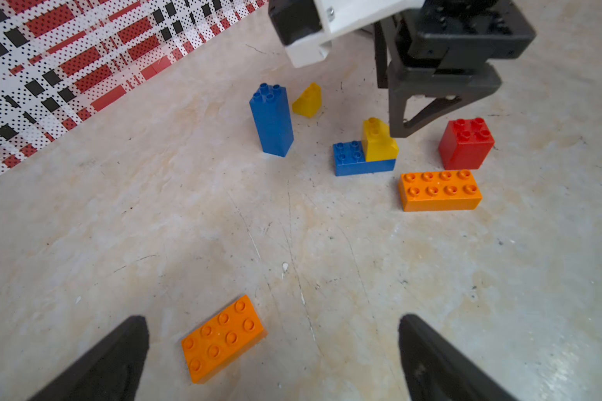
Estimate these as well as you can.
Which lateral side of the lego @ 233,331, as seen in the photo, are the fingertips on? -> right
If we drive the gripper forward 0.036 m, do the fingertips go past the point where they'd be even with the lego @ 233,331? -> No.
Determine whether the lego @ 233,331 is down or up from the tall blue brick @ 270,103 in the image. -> down
